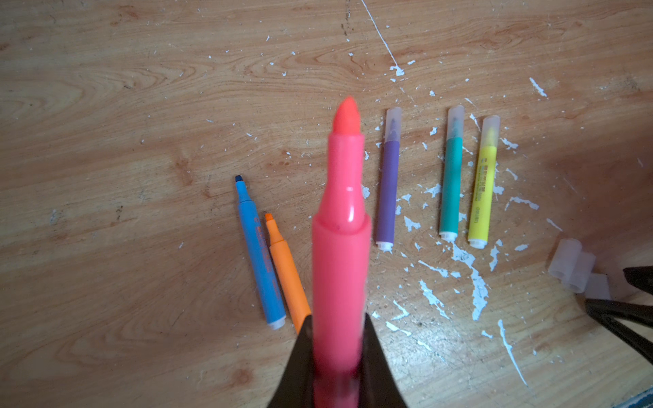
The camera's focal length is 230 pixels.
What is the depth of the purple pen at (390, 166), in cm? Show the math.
True span ≈ 13.4 cm
Edge pixels: (383, 251), (396, 107)
Span in the image = √((396 - 383)² + (251 - 107)²) = 145 px
Depth = focal length · true span / span in the image = 230 · 13.4 / 145 = 21.3 cm
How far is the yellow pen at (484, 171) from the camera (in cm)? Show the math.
True span ≈ 13.4 cm
Edge pixels: (477, 248), (490, 116)
Span in the image = √((490 - 477)² + (248 - 116)²) = 133 px
Depth = focal length · true span / span in the image = 230 · 13.4 / 133 = 23.2 cm
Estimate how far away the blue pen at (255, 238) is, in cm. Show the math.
True span ≈ 12.3 cm
Edge pixels: (239, 175), (278, 328)
Span in the image = √((278 - 239)² + (328 - 175)²) = 158 px
Depth = focal length · true span / span in the image = 230 · 12.3 / 158 = 17.9 cm
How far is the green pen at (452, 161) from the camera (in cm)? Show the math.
True span ≈ 13.4 cm
Edge pixels: (448, 241), (455, 106)
Span in the image = √((455 - 448)² + (241 - 106)²) = 135 px
Depth = focal length · true span / span in the image = 230 · 13.4 / 135 = 22.8 cm
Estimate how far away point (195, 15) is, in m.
0.25
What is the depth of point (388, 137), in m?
0.23
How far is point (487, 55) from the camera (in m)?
0.28
